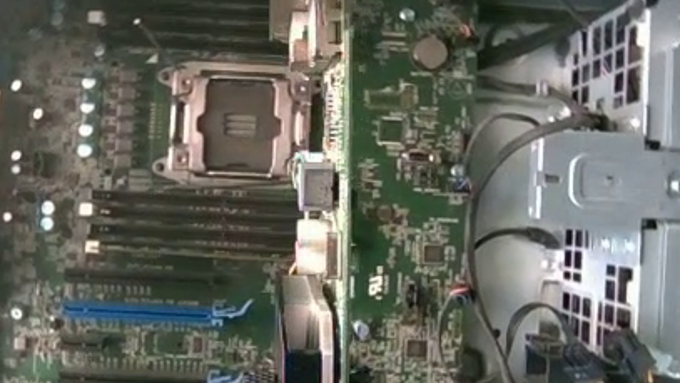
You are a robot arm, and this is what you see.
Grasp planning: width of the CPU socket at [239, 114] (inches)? 3.3 in.
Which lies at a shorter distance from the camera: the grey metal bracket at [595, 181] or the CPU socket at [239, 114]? The grey metal bracket.
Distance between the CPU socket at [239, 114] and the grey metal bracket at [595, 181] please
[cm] 20.1 cm.
